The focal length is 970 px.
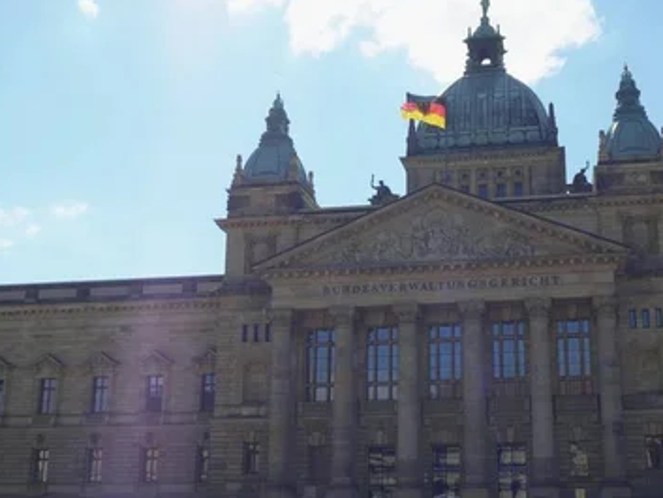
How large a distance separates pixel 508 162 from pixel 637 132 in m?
11.7

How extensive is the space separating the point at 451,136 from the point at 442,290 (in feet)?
64.8

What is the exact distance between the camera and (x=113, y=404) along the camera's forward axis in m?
65.4

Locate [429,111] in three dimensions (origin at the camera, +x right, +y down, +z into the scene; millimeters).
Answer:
(6289, -8826, 62320)

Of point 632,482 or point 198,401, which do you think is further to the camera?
point 198,401

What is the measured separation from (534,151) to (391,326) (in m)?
18.9

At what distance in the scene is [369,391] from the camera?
5825 centimetres

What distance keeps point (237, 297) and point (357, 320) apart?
8.55 metres

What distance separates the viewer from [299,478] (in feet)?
190

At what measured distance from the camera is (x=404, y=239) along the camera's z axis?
56885 mm

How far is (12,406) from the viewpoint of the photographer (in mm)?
67409

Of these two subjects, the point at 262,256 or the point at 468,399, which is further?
the point at 262,256

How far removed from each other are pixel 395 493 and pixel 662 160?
2560 centimetres

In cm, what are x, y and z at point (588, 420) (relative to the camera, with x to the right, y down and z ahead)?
(1467, 976, 5410)

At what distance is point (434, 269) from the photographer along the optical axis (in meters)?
55.7

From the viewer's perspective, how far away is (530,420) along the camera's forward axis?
54480 mm

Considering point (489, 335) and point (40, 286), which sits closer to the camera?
point (489, 335)

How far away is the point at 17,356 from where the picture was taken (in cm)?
6843

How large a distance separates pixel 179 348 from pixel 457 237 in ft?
68.3

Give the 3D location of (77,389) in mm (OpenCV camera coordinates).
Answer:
(-16864, 9438, 66503)

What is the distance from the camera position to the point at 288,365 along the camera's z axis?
5753 centimetres
